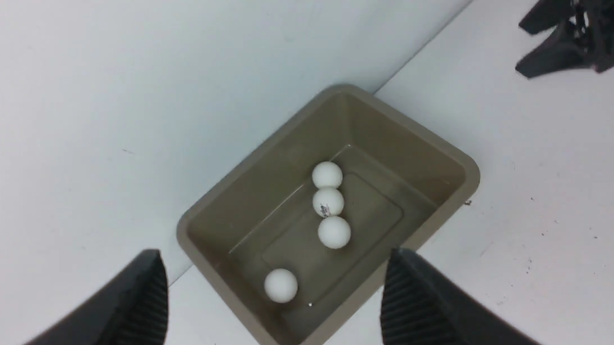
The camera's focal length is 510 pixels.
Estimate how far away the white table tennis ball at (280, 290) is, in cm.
56.8
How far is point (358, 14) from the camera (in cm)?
62.4
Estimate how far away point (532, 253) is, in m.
0.584
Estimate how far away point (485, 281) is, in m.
0.579
